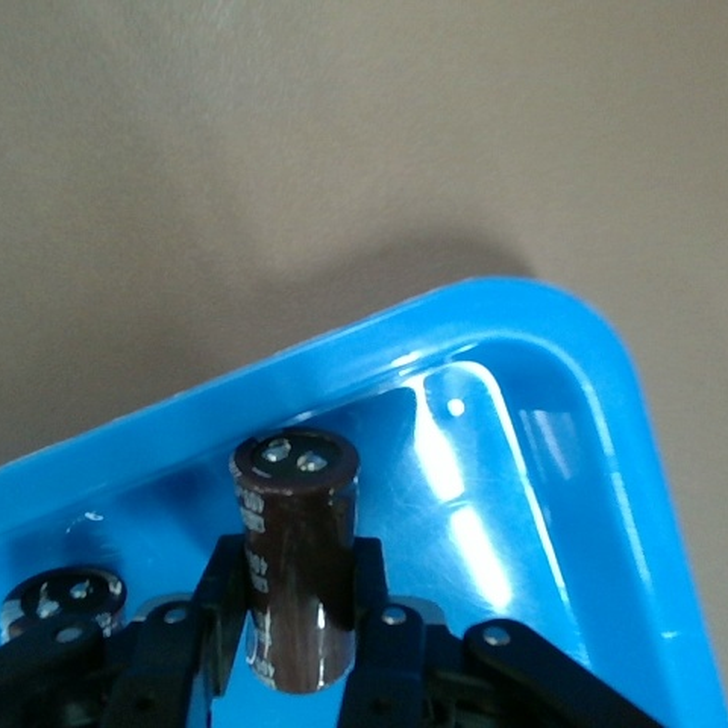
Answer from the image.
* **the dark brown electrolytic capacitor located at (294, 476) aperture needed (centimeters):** 2.4
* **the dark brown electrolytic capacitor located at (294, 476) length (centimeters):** 6.7
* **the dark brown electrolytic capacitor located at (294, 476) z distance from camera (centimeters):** 12.8
